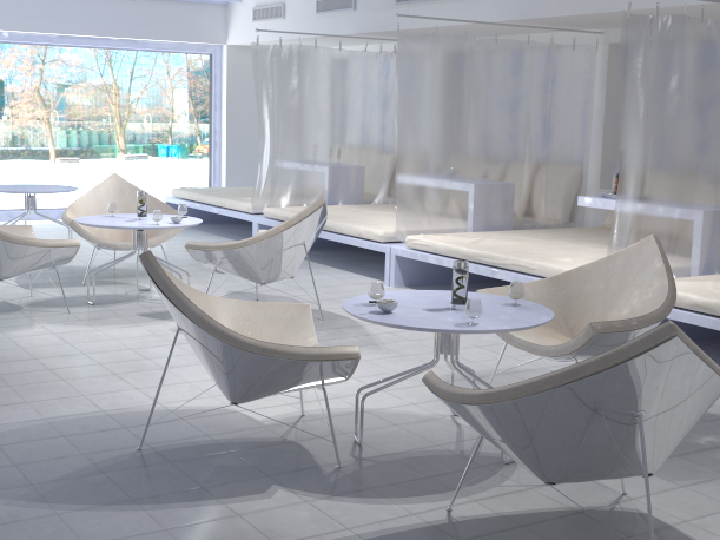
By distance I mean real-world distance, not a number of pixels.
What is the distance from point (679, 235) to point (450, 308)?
2.61 meters

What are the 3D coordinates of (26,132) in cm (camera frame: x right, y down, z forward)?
(-410, -169, 1284)

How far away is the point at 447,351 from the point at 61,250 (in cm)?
309

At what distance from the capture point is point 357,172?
10097 mm

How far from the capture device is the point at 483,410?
2999 millimetres

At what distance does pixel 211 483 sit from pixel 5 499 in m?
0.68

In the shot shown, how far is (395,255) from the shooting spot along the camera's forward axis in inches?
303

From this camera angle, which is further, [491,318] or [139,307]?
[139,307]

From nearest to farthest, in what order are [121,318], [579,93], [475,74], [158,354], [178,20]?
[158,354] → [121,318] → [475,74] → [579,93] → [178,20]

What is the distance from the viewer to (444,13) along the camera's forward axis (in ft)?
28.5

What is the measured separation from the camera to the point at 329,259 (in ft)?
29.7

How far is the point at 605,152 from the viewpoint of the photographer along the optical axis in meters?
8.66

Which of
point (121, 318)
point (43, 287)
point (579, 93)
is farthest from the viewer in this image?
point (579, 93)

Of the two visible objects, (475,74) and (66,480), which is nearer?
(66,480)

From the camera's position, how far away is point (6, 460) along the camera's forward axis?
3781mm

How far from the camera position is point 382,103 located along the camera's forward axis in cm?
1014

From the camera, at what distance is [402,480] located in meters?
3.70

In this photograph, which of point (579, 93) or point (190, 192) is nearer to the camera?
point (579, 93)

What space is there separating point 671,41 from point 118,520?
414cm

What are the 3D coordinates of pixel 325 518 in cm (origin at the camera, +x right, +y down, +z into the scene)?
(-11, 79, 334)

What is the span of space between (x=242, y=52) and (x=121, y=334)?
7.04 metres

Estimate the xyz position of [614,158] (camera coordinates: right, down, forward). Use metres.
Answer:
(2.12, -0.93, 8.72)

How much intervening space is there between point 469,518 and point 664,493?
76 cm
